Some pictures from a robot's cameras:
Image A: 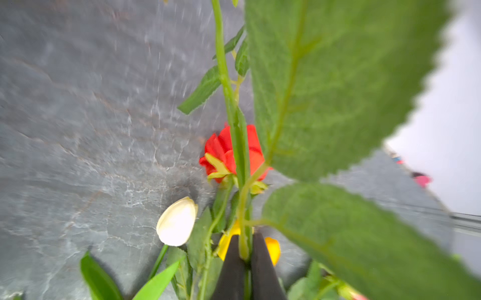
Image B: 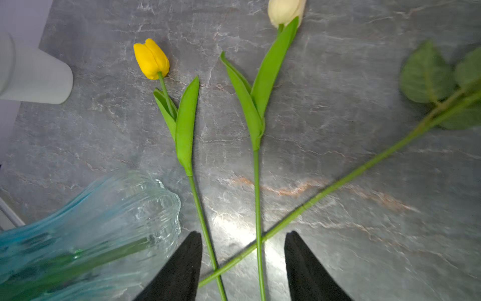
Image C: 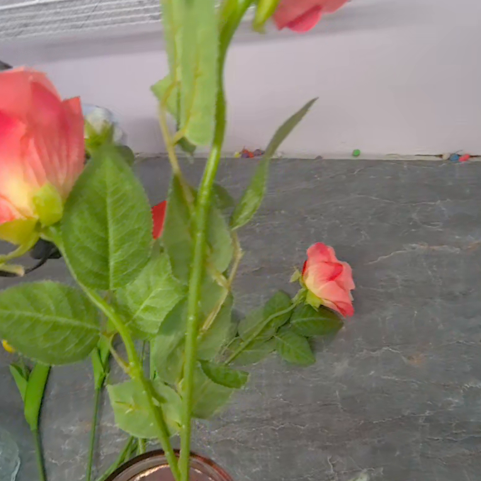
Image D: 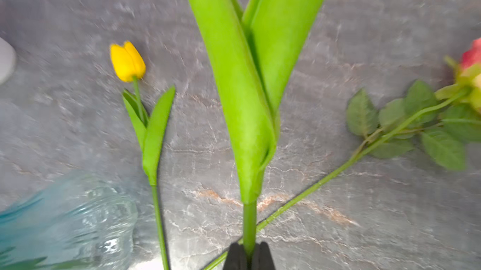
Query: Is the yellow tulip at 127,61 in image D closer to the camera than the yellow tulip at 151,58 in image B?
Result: Nope.
